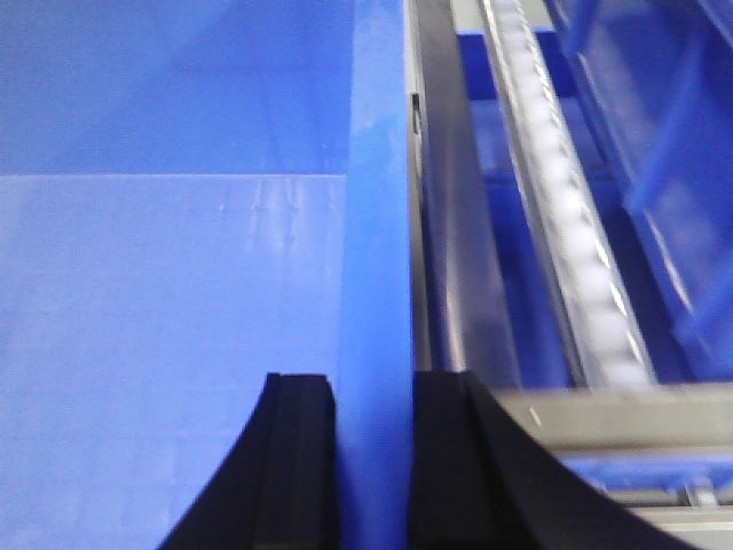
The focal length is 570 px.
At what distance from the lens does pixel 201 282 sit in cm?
30.3

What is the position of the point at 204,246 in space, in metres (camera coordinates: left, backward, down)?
(0.090, -0.313, -0.005)

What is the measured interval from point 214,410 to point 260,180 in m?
0.137

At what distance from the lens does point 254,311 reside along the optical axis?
0.964 ft

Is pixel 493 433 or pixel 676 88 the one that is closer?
pixel 493 433

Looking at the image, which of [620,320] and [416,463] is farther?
[620,320]

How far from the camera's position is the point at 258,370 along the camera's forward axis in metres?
0.276

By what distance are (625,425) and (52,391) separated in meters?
0.287

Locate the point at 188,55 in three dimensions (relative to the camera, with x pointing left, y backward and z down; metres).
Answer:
(0.081, -0.256, -0.090)

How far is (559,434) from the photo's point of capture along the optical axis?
28.1 cm

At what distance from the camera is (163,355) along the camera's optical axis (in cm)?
28.4

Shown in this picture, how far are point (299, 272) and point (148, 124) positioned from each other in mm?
110

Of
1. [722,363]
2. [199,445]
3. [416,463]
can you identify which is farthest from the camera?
[722,363]

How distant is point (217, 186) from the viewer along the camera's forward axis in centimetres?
33.2

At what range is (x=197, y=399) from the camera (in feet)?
0.889

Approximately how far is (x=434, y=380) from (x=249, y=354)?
7.56 inches

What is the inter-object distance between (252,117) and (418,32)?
0.751ft

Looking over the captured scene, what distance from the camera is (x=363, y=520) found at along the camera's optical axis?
0.295 ft

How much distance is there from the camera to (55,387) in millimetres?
281

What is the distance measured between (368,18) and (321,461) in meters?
0.147

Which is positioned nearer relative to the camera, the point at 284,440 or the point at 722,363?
the point at 284,440

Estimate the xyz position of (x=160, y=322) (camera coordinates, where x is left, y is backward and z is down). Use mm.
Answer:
(106, -292, 35)

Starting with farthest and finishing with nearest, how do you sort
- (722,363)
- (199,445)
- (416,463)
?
(722,363) > (199,445) > (416,463)
